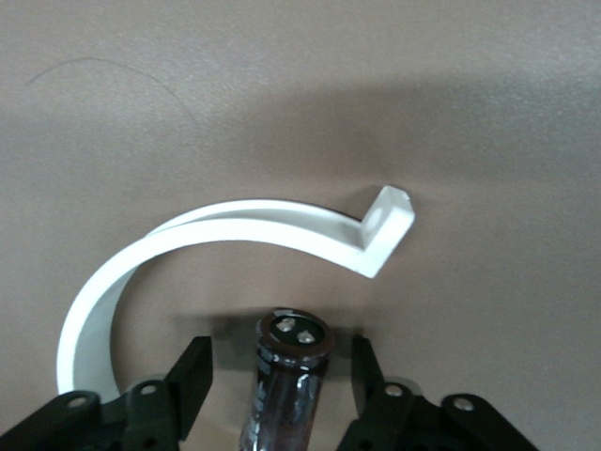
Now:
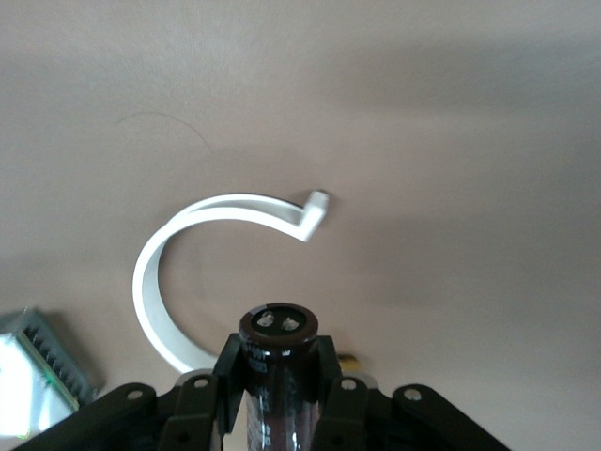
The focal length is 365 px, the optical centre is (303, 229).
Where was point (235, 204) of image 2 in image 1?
[242, 215]
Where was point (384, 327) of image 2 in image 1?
hidden
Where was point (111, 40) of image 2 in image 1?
out of view
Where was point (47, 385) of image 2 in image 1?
out of view
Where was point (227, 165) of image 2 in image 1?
[226, 150]
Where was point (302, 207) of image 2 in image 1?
[361, 219]
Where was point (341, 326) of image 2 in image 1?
hidden
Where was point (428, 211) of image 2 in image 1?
[590, 219]
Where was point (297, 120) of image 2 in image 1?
[352, 58]
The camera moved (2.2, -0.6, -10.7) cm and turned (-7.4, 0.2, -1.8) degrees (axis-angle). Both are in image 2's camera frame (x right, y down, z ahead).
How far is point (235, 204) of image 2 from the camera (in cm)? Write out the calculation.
Match in image 1: (242, 215)
Lens distortion: small
With the camera's turn undone = (242, 215) rotated by (7.4, -0.2, 1.8) degrees = (241, 165)
Disparity in y = 165 - 204 = -39 px
Pixels from centre = 165 - 229 = -64 px
Depth = (focal length * move down - pixels from centre * move ahead) / disparity = (365 * (-0.6) - (-64) * (-10.7)) / (-39) = (-219 - 684.8) / (-39) = -903.8 / (-39) = 23.2 cm
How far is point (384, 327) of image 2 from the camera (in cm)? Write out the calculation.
Match in image 1: hidden, so can't triangulate
Depth by eye: about 27.8 cm
